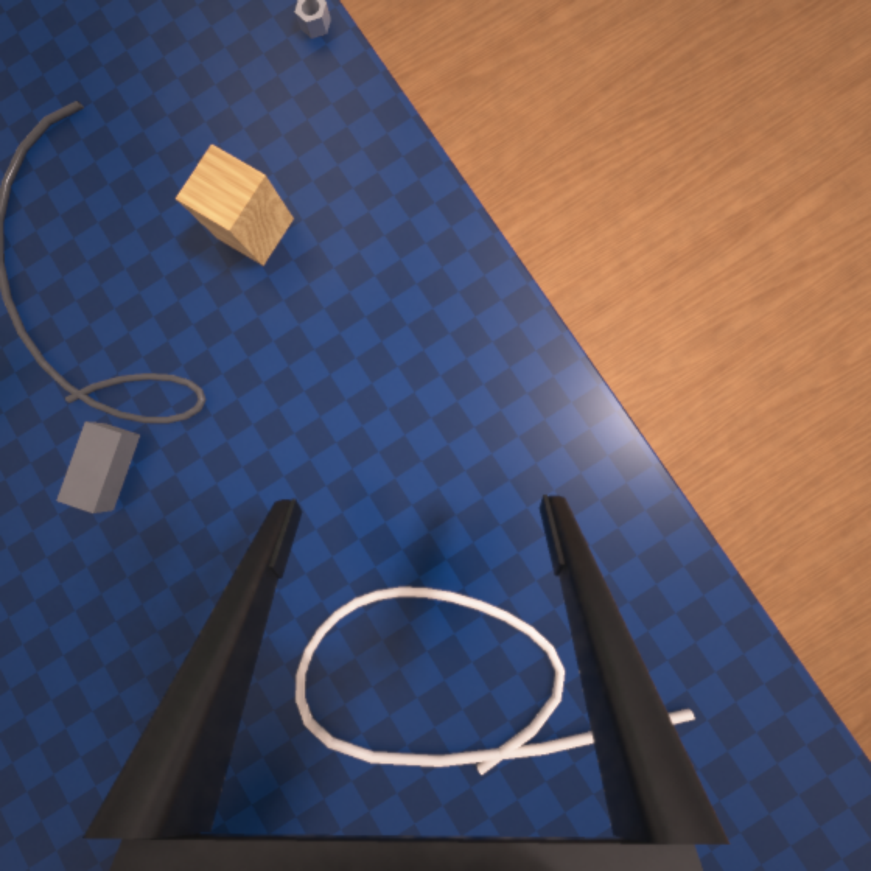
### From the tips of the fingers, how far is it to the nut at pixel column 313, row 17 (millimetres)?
Something like 276 mm.

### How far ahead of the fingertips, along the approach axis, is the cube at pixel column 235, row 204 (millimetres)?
124 mm ahead.

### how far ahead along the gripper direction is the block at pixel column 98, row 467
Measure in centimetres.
Looks like 4.5 cm.

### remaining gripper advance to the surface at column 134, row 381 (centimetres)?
About 8.8 cm along the axis.

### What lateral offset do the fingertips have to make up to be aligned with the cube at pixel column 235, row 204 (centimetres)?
It's 9.0 cm left.

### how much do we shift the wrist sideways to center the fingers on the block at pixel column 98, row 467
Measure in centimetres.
16.9 cm left to line up with the block at pixel column 98, row 467.

